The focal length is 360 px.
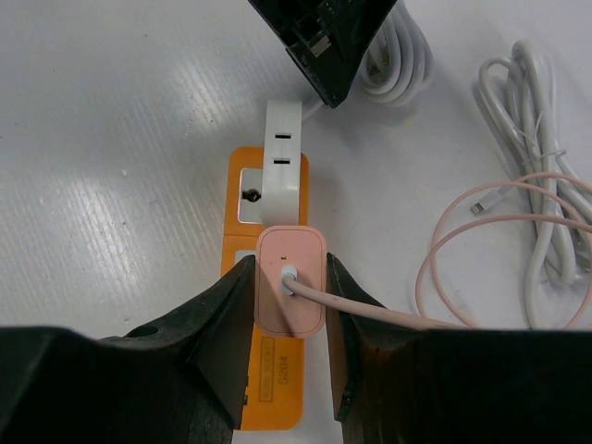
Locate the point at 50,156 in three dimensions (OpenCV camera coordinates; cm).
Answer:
(-16.4, -4.1, 23.3)

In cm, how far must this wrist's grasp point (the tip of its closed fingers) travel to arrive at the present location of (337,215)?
10.8

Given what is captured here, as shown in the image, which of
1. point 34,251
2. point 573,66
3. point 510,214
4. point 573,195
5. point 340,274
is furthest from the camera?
point 573,66

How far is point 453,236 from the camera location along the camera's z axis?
0.260 meters

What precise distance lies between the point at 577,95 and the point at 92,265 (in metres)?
0.388

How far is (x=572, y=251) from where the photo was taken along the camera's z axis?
9.28 inches

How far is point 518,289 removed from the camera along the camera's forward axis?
25.8 centimetres

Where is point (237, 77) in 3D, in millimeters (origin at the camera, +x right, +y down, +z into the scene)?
(-48, -103, 262)

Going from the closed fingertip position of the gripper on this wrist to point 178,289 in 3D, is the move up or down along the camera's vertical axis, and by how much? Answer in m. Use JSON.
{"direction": "down", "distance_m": 0.025}

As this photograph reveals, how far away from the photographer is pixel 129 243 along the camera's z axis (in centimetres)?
22.9

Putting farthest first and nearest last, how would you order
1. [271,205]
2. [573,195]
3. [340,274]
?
[573,195] > [271,205] > [340,274]

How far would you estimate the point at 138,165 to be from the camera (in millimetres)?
240

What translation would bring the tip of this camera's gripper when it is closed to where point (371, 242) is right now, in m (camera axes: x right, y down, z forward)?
(0.052, -0.003, 0.101)

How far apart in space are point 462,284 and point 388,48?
17.1 cm

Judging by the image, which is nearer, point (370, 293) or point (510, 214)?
point (370, 293)

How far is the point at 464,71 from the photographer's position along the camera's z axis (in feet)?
0.948

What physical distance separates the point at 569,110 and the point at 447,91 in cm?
10.6

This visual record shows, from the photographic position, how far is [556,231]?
0.241 m

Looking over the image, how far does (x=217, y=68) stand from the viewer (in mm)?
261

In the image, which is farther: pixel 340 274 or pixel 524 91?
pixel 524 91

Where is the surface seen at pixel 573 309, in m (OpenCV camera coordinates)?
(0.196, 0.065, 0.261)

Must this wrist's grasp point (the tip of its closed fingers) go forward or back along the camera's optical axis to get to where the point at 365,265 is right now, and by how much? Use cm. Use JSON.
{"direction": "forward", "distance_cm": 9.8}

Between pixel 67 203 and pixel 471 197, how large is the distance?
0.909 feet

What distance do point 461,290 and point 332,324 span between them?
20.2cm

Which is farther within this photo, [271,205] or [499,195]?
[499,195]

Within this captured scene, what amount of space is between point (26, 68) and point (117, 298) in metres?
0.168

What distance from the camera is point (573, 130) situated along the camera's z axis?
29.0 cm
